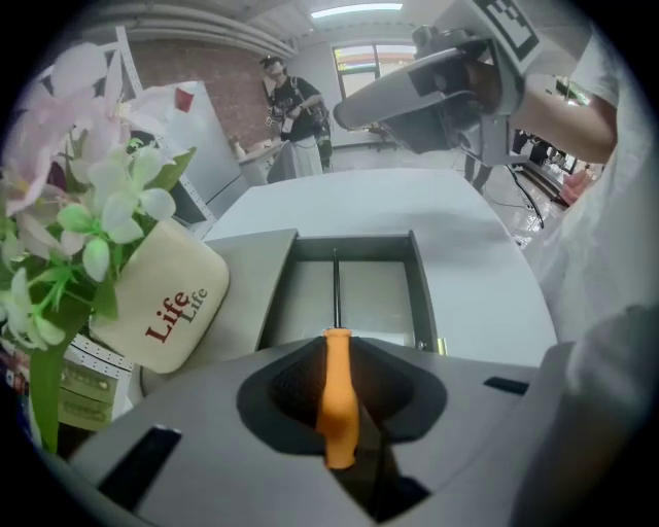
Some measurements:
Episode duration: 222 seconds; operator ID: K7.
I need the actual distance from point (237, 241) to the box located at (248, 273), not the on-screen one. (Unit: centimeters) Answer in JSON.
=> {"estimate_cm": 6.5}
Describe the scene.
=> A screwdriver with an orange handle is in front of the camera, over an open grey tray on a white table. Pink and white flowers in a cream vase stand on the left. A person in dark clothes stands in the background, and another person's arm is on the right near a grey device.
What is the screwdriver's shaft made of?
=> It seems to be made of metal.
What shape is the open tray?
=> Rectangular
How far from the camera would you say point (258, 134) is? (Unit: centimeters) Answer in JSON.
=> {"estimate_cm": 190.3}
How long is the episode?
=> 222 seconds
